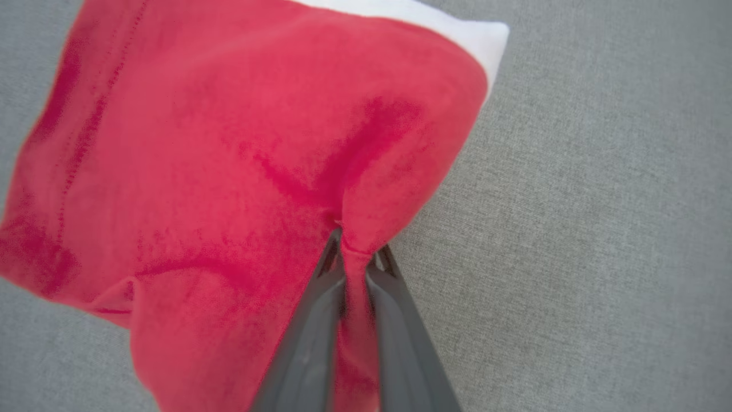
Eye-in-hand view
- In this picture, how far from the camera is point (x=607, y=312) (inches)?
= 5
- If you measured straight from point (x=607, y=312) to point (x=511, y=346) with a ruler, what would you get (inches)?
= 2
- Could you estimate how far point (x=495, y=343) is from the camera (inches)?
= 5
- Find the distance between point (x=513, y=126) and the camera. Report lengths in inches.
= 6
